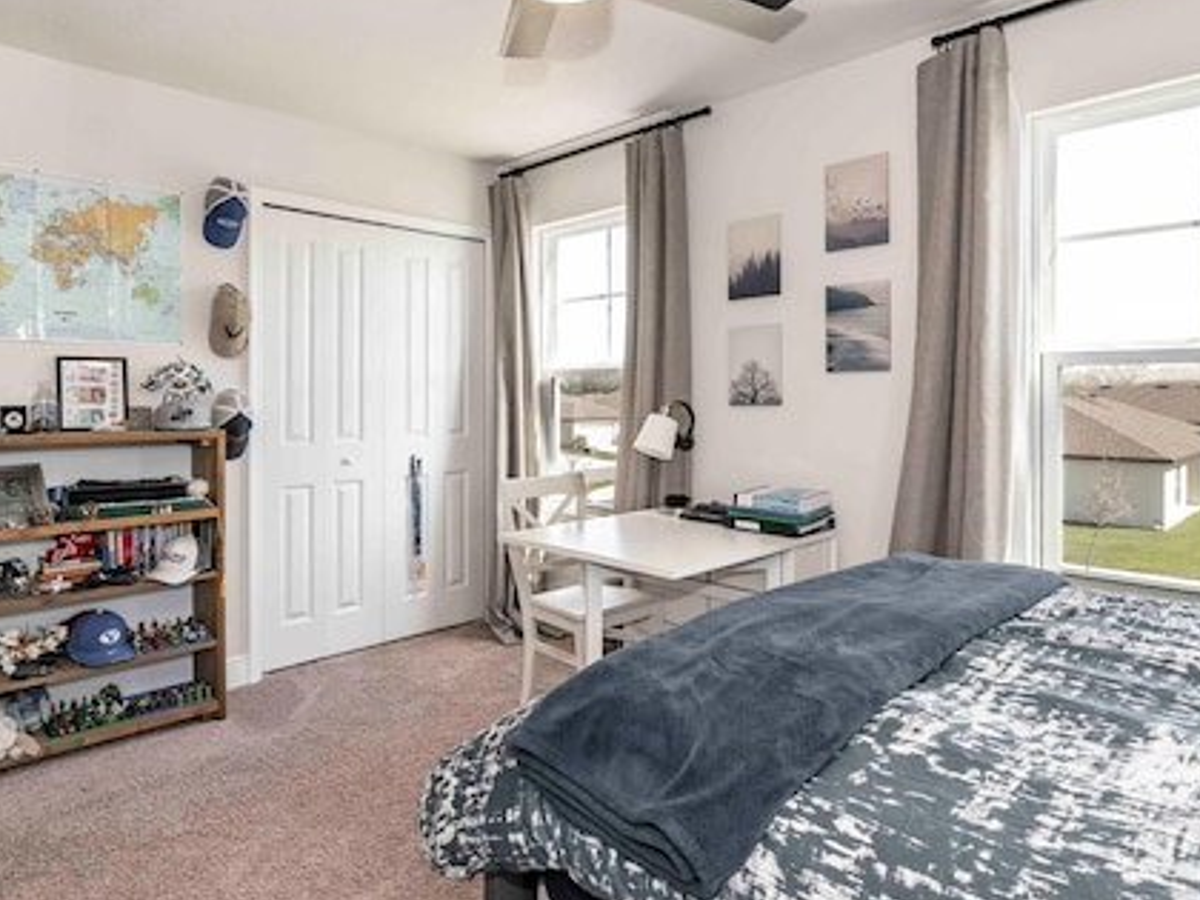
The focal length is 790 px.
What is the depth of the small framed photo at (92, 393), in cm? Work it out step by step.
Opposite edges: (92, 356), (92, 430)
Physical size ≈ 28.1 cm
Size in pixels = 430 − 356 = 74 px
Distance from the camera = focal length × physical size ÷ size in pixels = 790 × 28.1 ÷ 74 = 300.0 cm
